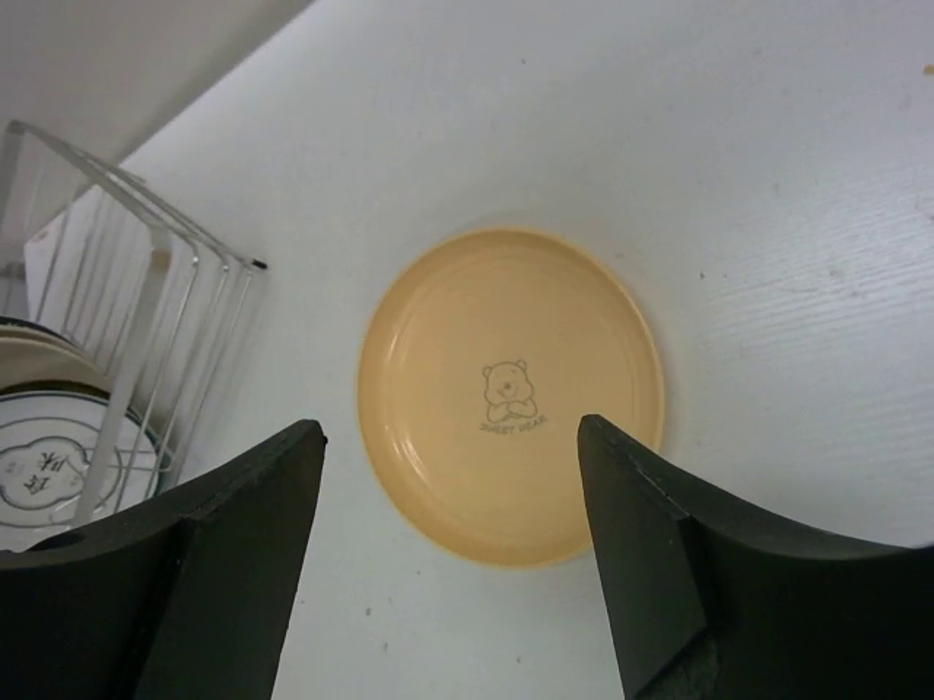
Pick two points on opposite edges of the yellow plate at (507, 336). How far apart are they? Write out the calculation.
Physical span: about 19.6 cm
Edges: (415, 524), (596, 263)
Apparent span = sqrt((596 - 415)^2 + (524 - 263)^2) = 318 px
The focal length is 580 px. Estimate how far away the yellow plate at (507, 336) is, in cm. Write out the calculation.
Depth = focal length * physical span / apparent span = 580 * 19.6 / 318 = 35.7 cm
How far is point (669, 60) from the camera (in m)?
0.32
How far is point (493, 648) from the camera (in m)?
0.36
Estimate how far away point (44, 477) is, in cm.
50.1
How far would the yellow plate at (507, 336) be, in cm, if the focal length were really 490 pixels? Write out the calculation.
Depth = focal length * physical span / apparent span = 490 * 19.6 / 318 = 30.2 cm
